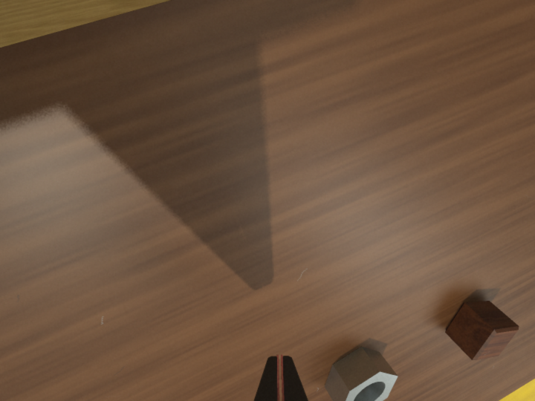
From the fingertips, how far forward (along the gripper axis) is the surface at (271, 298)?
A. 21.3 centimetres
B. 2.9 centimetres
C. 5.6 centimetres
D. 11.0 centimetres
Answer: B
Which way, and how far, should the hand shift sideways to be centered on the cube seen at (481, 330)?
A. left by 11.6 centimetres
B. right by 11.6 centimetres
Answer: B
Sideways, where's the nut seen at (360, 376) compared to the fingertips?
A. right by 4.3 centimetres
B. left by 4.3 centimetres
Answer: A
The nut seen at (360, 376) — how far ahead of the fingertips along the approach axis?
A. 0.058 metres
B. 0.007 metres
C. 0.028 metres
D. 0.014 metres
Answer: A
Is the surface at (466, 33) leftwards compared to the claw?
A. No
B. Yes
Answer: A
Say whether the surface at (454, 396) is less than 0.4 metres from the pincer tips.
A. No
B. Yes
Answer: B
